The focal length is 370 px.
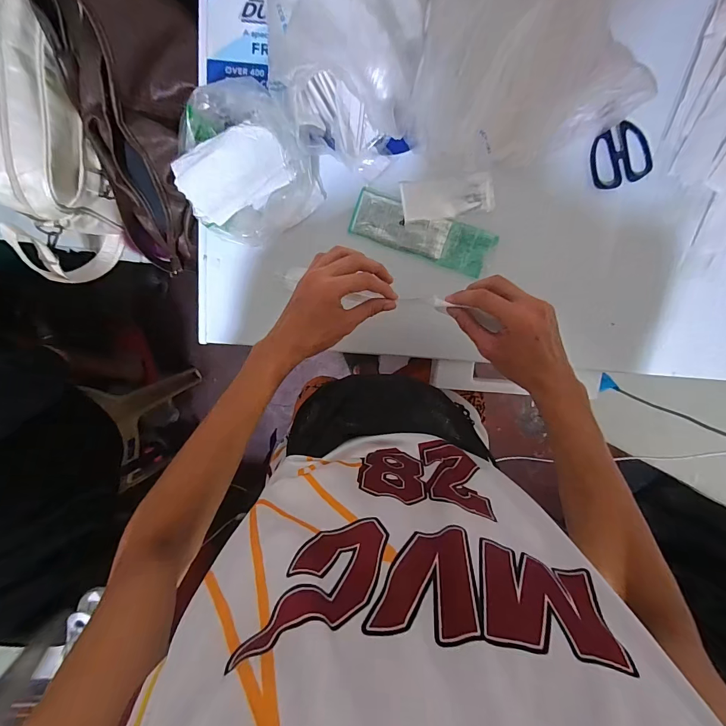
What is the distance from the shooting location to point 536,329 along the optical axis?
381 mm

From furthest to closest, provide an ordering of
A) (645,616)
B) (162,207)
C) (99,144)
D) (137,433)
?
(137,433)
(162,207)
(99,144)
(645,616)

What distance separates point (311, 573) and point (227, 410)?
8.39 inches

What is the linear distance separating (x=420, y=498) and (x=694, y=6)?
2.321 ft

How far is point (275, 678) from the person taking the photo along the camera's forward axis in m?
0.178

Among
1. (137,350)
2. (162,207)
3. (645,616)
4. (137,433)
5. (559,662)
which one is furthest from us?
(137,350)

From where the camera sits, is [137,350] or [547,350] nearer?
[547,350]

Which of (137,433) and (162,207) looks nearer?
(162,207)

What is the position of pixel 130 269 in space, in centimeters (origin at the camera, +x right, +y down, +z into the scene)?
(-83.1, -33.2, 133.3)

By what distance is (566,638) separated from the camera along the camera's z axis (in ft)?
0.638

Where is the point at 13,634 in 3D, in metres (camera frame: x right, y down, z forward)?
(-0.652, 0.507, 0.699)

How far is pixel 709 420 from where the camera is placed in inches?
30.58

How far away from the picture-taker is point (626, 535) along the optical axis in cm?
35.7

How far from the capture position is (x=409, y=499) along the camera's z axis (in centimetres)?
30.3

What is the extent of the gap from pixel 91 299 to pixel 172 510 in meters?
1.358

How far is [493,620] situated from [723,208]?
622 mm

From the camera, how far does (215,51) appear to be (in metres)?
0.467

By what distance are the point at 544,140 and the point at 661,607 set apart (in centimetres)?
50.5

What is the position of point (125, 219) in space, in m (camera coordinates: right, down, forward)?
(-0.360, -0.217, 0.566)

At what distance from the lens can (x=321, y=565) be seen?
23.9cm

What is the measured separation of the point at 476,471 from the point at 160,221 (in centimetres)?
56.2

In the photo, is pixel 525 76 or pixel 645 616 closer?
pixel 645 616

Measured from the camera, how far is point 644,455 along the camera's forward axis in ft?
3.109
